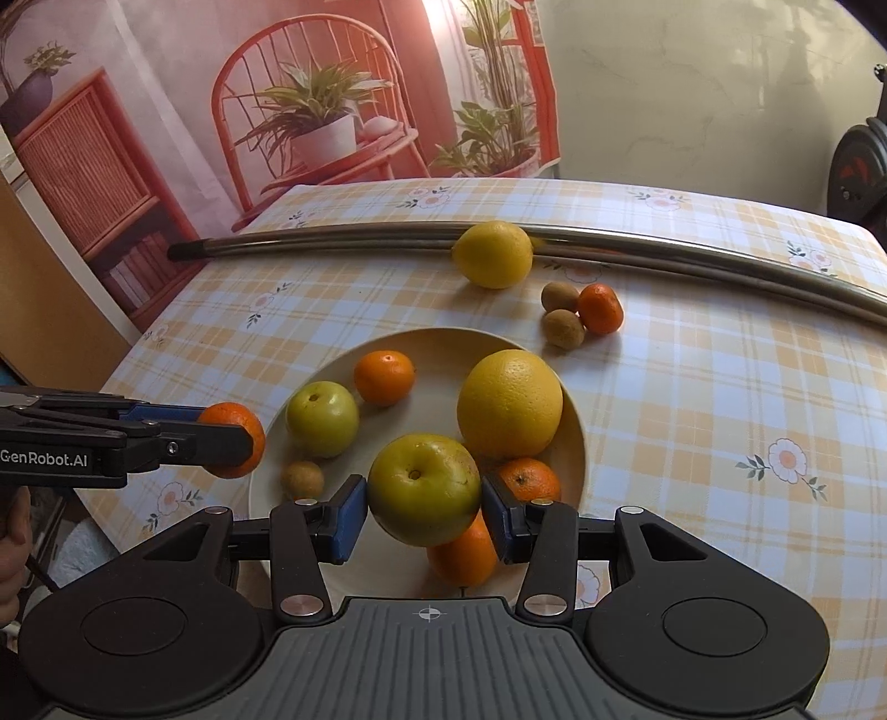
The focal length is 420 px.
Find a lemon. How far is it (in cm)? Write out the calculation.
Location: (492, 253)
Opposite edges: (469, 228), (521, 281)
Size in the image = sqrt((521 - 469)^2 + (281 - 228)^2) = 74 px
True size: about 5.7 cm
Distance = focal length * true size / size in the image = 420 * 5.7 / 74 = 32.4 cm
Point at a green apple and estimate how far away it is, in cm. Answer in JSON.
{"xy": [424, 488], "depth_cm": 13.1}
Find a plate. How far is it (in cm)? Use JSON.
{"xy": [574, 443], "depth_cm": 20.5}
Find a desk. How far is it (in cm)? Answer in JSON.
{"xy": [721, 399], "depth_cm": 21.6}
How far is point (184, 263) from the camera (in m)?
0.68
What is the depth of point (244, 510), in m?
0.26
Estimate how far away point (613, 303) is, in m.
0.25
